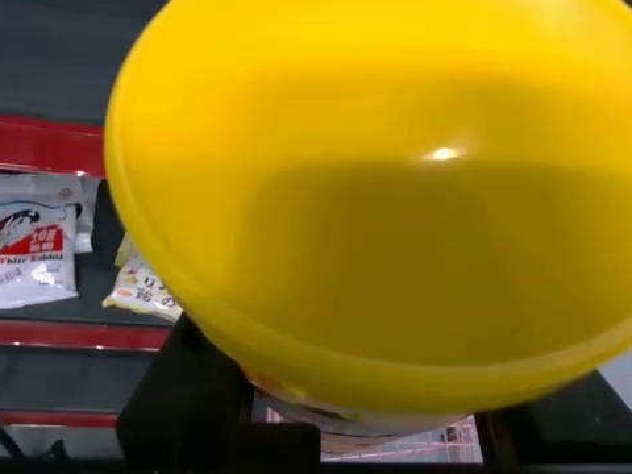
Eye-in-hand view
(1) Estimate depth: the surface at column 26, row 138. I need it in m. Roughly is fine. Leave out the unit.
Solution: 0.32
(2) what depth is the surface at column 71, row 336 at
I need it in m. Roughly is fine. Leave out the unit.
Solution: 0.65
(3) Distance of the surface at column 8, row 36 from the lens (m)? Roughly is fine. Leave out the unit.
Solution: 0.36
